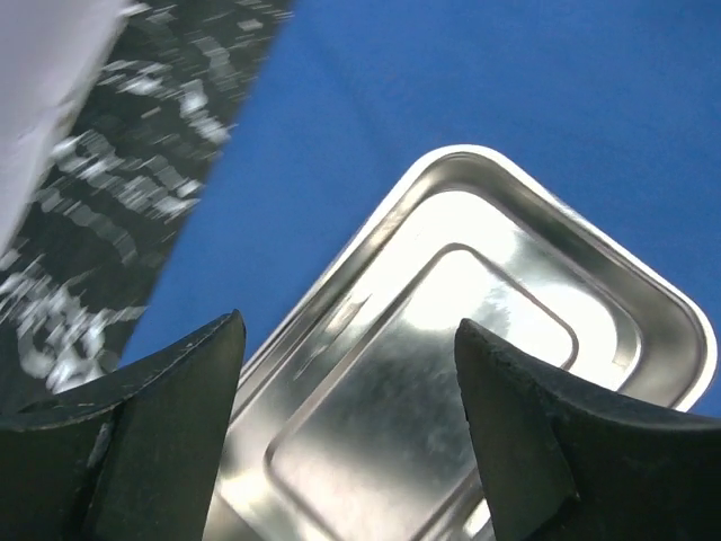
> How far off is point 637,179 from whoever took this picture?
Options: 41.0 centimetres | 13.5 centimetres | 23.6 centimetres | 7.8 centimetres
23.6 centimetres
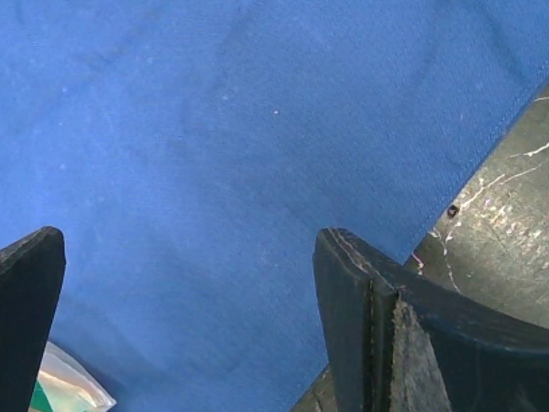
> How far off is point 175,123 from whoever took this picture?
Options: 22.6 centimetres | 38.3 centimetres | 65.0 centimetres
22.6 centimetres
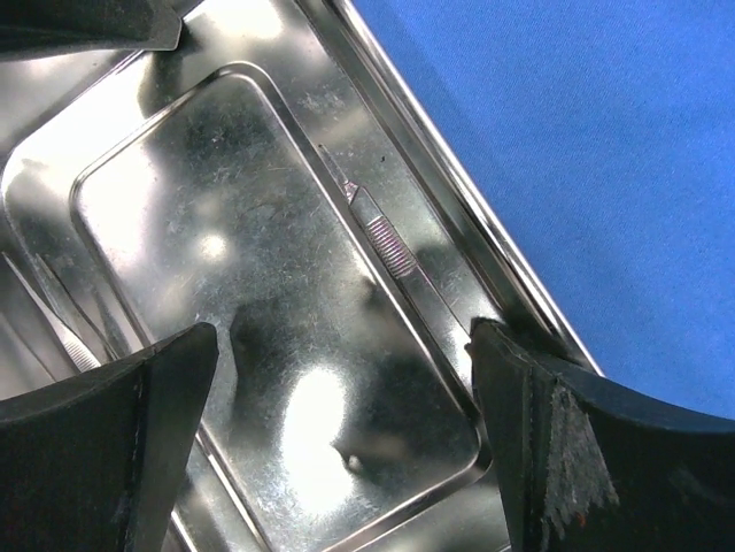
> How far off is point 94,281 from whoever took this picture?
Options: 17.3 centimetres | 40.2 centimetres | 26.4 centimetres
17.3 centimetres
